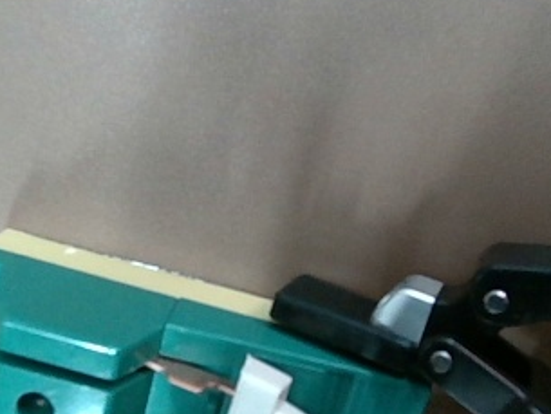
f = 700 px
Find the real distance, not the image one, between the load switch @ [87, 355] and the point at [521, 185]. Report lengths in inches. 4.6 in
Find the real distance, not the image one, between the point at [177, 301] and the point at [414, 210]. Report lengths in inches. 2.6 in
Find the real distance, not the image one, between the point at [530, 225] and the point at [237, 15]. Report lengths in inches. 3.7 in
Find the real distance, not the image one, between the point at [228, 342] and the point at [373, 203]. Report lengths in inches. 2.1 in
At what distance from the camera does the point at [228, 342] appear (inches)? 6.5 in
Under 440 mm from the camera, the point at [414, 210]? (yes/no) yes
